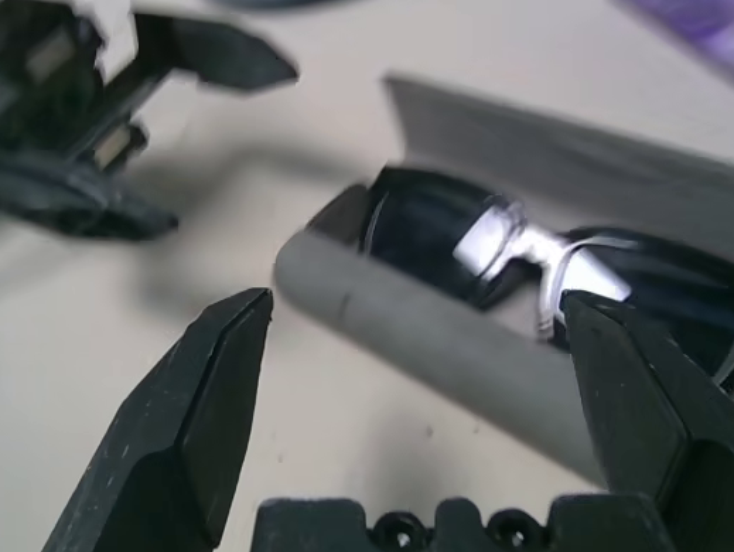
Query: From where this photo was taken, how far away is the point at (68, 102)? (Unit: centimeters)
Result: 22.4 centimeters
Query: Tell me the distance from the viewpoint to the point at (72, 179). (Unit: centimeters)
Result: 19.6 centimeters
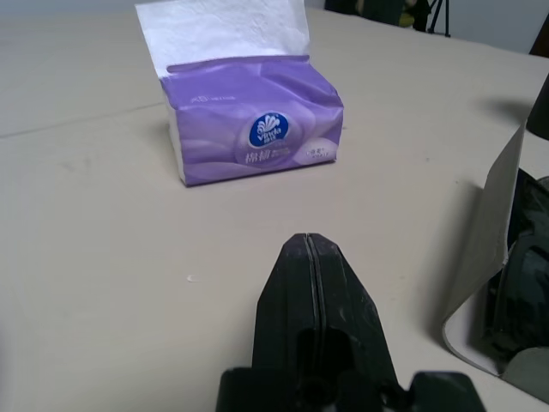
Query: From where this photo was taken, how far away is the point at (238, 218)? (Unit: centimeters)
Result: 20.9 centimeters
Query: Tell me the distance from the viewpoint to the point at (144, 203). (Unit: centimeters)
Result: 21.7 centimeters
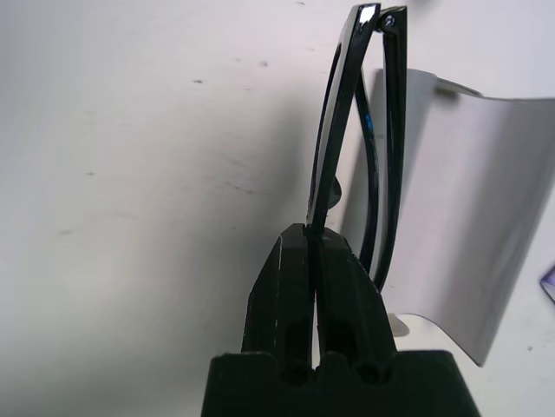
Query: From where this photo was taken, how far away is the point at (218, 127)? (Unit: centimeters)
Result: 17.1 centimeters
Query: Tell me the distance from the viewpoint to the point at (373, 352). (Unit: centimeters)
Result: 7.0 centimeters
